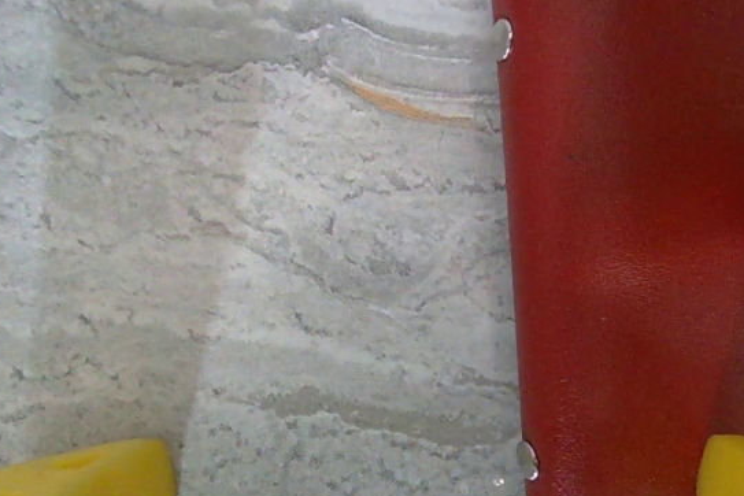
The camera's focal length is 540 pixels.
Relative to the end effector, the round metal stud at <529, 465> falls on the right.
